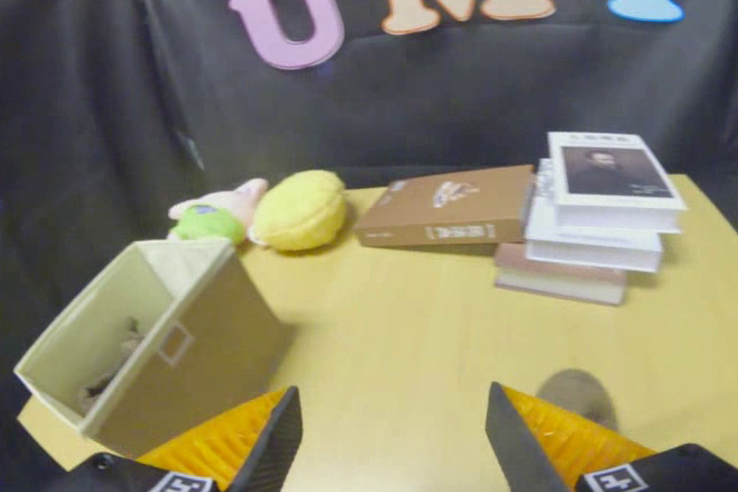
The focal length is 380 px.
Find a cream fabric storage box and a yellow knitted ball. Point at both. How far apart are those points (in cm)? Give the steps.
Cream fabric storage box: pixel (227, 366), depth ≈ 35.9 cm
Yellow knitted ball: pixel (303, 205), depth ≈ 59.0 cm
Difference in the image plane ≈ 22.8 cm
Depth difference = 59.0 − 35.9 = 23.1 cm
Straight-line distance = √(difference in the image plane² + depth difference²) = √(22.8² + 23.1²) = 32.5 cm
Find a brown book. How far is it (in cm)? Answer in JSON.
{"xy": [457, 208], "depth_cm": 53.4}
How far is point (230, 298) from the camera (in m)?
0.372
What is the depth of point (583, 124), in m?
0.705
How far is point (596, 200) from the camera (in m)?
0.404
